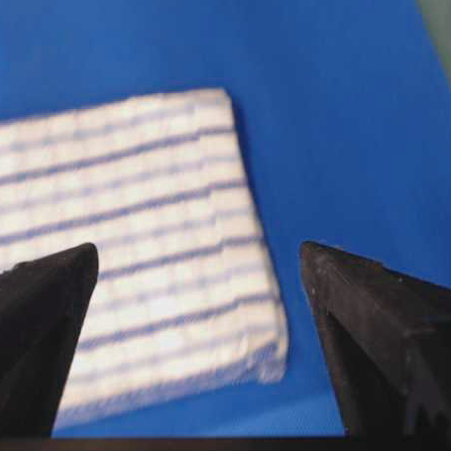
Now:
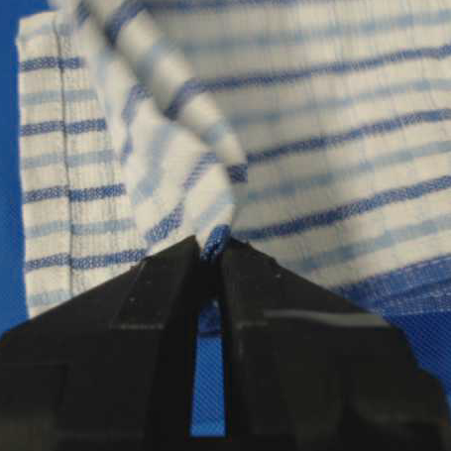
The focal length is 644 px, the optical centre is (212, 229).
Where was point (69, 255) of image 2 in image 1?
out of view
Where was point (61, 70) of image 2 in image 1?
out of view
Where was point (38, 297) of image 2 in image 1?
out of view
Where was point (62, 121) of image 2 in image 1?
out of view
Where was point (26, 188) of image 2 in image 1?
out of view
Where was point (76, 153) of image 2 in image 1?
out of view
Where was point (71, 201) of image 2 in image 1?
out of view
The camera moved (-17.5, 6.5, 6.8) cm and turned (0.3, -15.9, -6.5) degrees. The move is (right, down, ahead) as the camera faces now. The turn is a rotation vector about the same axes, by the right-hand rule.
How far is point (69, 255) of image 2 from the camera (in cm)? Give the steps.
Match in image 1: out of view, so can't triangulate
Depth ≈ 21.7 cm
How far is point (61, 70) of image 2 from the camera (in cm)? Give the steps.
Match in image 1: out of view, so can't triangulate
Depth ≈ 23.9 cm
